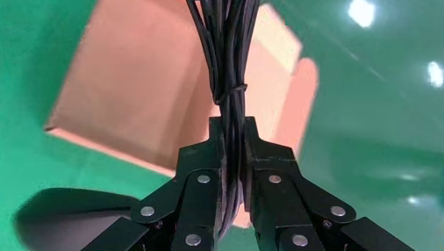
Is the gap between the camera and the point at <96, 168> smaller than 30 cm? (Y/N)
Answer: N
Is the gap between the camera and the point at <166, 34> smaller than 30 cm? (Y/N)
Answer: N
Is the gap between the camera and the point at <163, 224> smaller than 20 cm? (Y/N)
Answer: Y
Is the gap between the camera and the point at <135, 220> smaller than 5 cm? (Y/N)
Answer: N
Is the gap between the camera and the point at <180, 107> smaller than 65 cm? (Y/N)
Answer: Y
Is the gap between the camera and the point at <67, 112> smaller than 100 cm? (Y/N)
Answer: Y
